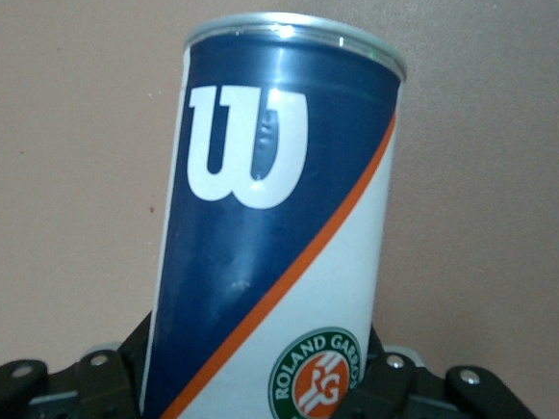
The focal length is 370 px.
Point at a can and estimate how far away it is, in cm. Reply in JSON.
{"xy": [285, 122], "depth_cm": 9.0}
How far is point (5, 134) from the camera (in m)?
0.196
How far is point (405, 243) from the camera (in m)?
0.158
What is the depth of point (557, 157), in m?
0.148
